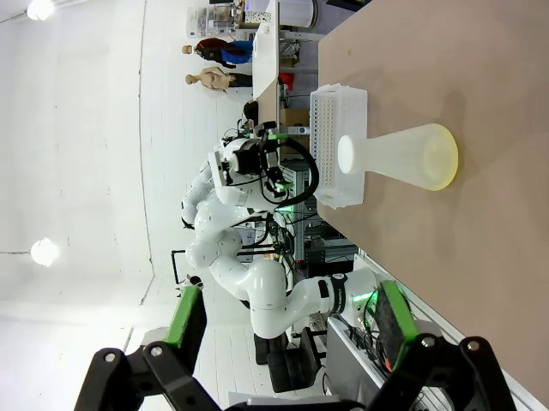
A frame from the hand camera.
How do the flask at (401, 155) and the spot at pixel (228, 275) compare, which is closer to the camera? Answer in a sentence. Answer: When the flask at (401, 155) and the spot at pixel (228, 275) are compared by distance to the camera, the closer is the flask at (401, 155).
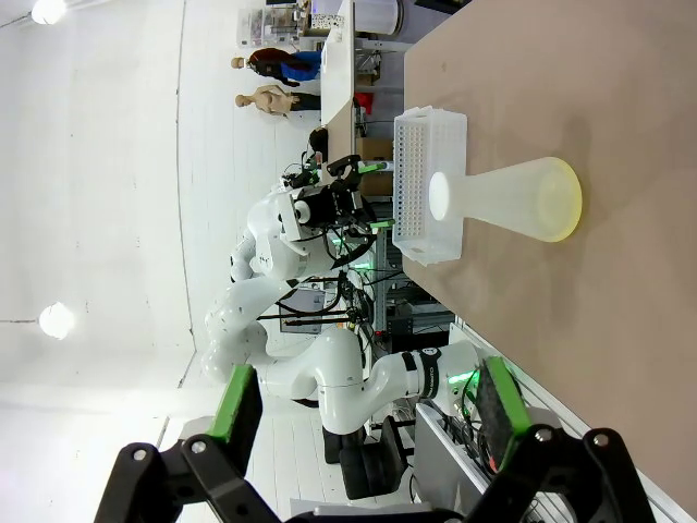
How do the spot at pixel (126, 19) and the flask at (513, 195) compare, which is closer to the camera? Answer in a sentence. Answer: When the spot at pixel (126, 19) and the flask at (513, 195) are compared by distance to the camera, the closer is the flask at (513, 195).
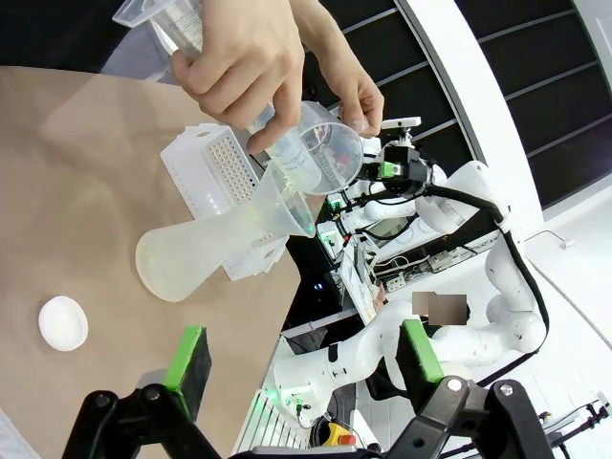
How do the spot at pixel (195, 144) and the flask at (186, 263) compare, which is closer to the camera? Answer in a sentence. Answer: When the spot at pixel (195, 144) and the flask at (186, 263) are compared by distance to the camera, the closer is the flask at (186, 263).
